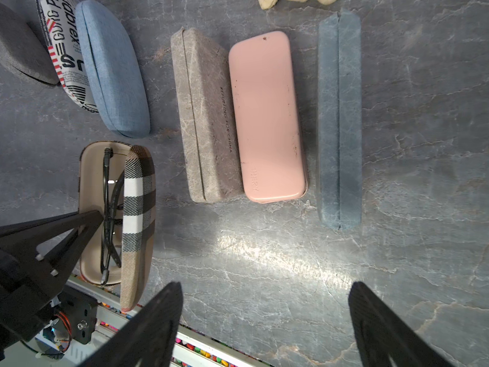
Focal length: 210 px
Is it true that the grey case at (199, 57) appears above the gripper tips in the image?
yes
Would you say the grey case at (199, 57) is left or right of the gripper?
left
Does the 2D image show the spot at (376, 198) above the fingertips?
yes
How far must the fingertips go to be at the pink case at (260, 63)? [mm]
201 millimeters
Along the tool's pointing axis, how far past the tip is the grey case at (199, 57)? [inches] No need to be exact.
6 inches
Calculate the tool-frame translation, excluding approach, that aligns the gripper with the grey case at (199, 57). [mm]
left: 63 millimeters / up: 96 millimeters
